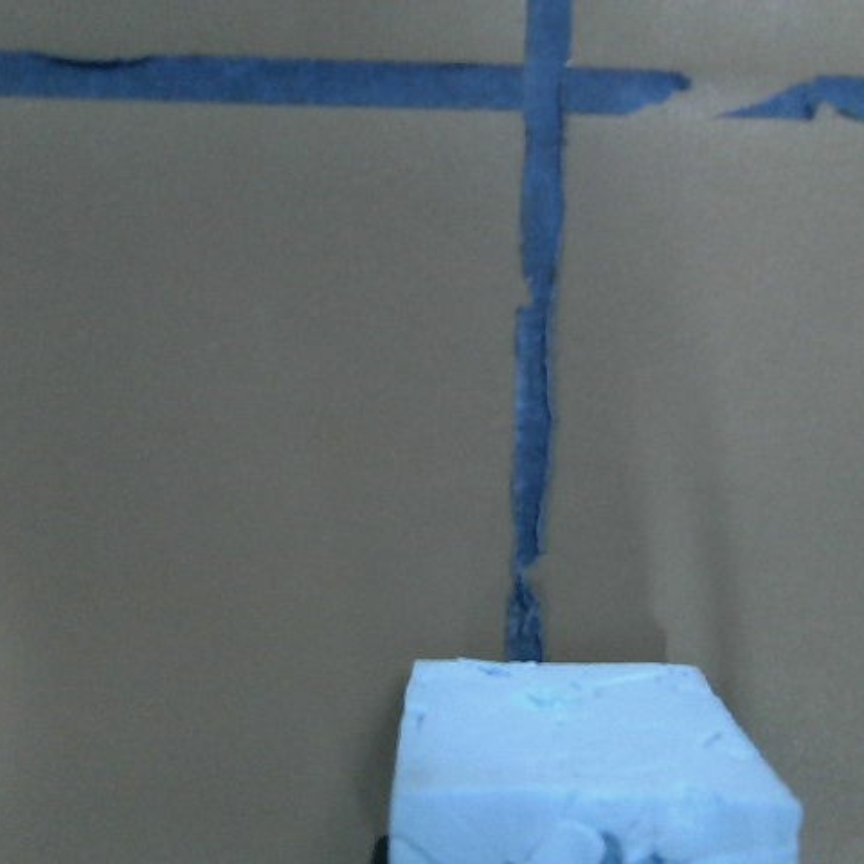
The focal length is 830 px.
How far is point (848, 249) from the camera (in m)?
0.19
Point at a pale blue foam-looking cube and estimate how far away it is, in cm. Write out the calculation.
Location: (530, 764)
Opposite edges: (396, 761), (764, 761)
Apparent size = 764 - 396 = 368 px
True size ≈ 6.1 cm
Distance from the camera = focal length * true size / apparent size = 830 * 6.1 / 368 = 13.8 cm
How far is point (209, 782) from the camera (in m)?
0.19
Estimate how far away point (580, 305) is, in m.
0.19
